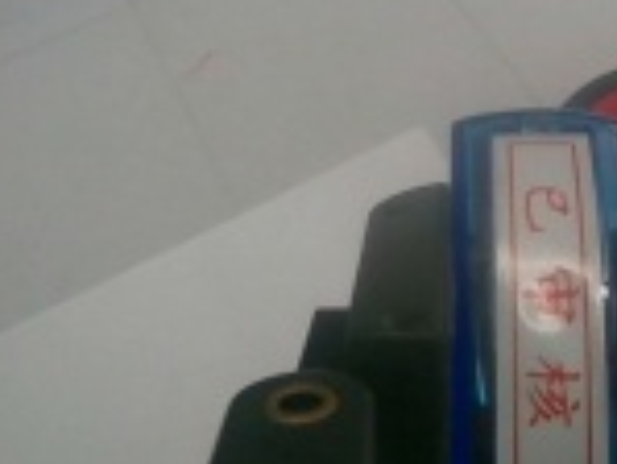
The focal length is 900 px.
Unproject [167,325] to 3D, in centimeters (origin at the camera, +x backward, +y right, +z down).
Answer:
(-25.0, -3.6, 2.5)

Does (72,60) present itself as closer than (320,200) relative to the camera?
No

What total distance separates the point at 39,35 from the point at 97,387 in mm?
135

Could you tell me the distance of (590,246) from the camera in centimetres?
8.7

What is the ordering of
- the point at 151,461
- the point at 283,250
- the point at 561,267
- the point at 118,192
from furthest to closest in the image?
the point at 118,192, the point at 283,250, the point at 151,461, the point at 561,267

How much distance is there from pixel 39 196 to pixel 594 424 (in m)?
0.229

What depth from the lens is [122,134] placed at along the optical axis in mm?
289

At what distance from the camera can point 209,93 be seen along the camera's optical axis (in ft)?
0.951

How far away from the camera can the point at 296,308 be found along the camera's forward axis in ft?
0.797

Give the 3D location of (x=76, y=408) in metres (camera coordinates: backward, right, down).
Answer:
(-0.244, -0.058, 0.045)

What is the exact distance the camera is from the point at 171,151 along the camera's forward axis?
0.923 ft

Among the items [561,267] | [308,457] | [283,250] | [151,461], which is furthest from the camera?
[283,250]

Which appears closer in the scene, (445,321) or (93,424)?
(445,321)

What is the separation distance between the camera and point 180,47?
304mm

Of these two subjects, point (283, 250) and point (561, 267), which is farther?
point (283, 250)

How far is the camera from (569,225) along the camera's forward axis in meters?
0.088

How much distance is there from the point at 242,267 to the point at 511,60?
0.102m

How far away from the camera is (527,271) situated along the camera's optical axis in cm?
8.7

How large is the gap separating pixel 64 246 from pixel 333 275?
0.081 metres

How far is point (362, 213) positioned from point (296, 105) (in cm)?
4.6

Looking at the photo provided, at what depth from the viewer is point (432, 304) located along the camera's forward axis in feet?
0.265

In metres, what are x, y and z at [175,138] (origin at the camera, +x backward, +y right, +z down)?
(-0.284, -0.039, -0.029)

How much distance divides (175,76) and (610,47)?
13.8cm
